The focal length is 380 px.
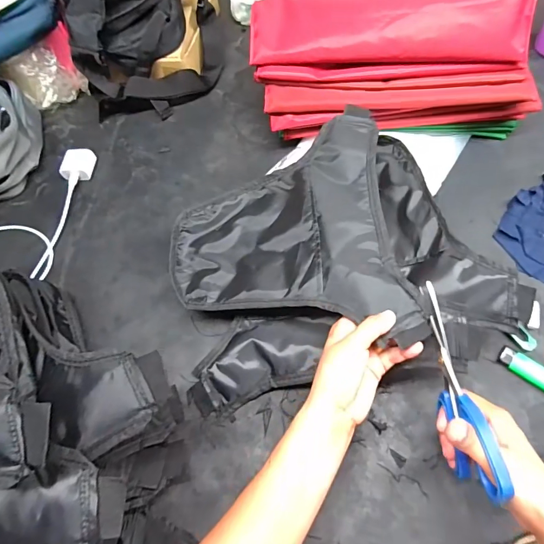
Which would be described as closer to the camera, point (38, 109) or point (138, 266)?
point (138, 266)

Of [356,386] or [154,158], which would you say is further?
[154,158]

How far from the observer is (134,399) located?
12.58 inches

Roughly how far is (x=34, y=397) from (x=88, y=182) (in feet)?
1.307

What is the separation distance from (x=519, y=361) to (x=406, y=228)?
20.2cm

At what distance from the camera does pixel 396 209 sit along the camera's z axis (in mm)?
497

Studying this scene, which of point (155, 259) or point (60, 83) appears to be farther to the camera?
point (60, 83)

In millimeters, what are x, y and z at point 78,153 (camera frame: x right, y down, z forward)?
(-321, -203, 647)

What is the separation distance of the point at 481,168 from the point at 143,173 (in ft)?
1.799

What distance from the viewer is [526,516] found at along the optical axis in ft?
0.921

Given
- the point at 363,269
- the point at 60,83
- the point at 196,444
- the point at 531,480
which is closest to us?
the point at 531,480

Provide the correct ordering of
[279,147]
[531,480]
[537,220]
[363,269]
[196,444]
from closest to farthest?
[531,480] → [363,269] → [196,444] → [537,220] → [279,147]

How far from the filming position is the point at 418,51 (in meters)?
0.476

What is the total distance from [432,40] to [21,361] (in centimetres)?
59.2

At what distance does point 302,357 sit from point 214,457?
0.469 feet

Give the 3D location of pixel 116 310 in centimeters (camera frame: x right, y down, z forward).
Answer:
(-20.8, 4.9, 54.0)

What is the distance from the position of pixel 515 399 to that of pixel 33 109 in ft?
2.869

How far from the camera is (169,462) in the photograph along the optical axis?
0.414 m

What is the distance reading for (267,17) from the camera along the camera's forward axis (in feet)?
1.696

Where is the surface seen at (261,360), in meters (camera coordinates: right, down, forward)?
(-0.010, 0.100, 0.453)

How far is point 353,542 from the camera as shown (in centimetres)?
39.3

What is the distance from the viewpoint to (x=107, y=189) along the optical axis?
62.9cm

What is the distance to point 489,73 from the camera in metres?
0.487
